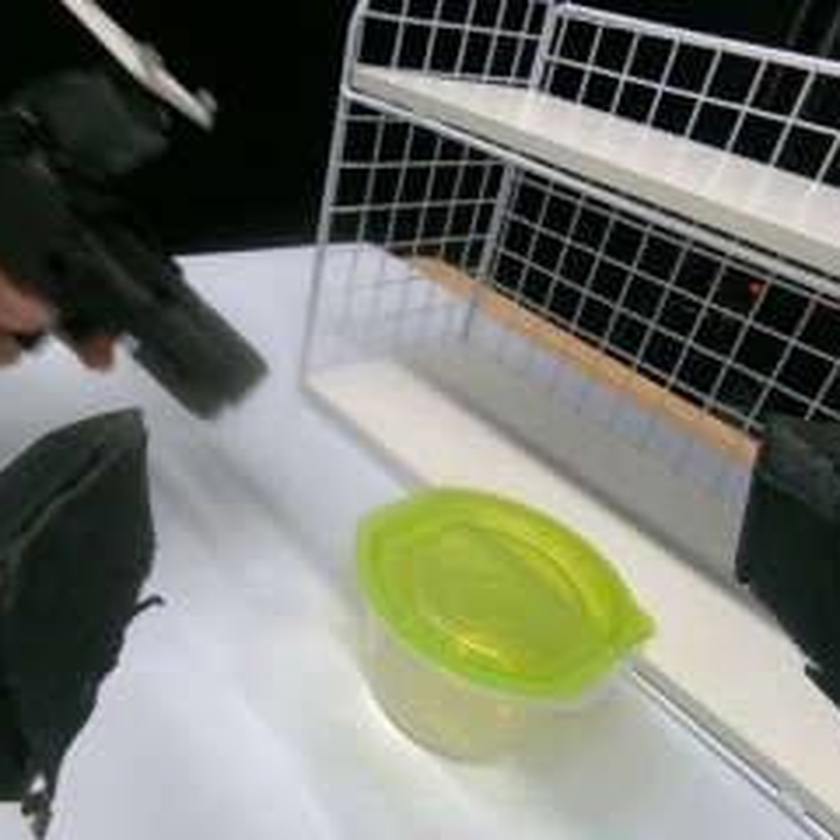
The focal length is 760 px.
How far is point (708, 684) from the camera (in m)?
0.33
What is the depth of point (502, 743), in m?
0.28
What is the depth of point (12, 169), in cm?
24.9
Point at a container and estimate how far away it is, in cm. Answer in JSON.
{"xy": [509, 621], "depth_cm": 27.8}
